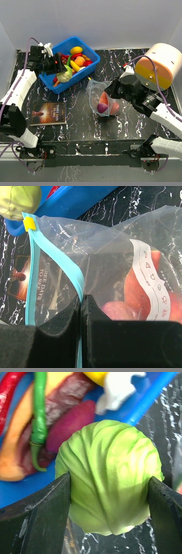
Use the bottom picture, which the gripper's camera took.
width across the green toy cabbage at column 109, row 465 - 7 centimetres.
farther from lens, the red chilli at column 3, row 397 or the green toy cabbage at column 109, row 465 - The red chilli.
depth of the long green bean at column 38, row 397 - 25 centimetres.
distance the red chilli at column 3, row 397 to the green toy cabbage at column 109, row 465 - 21 centimetres.
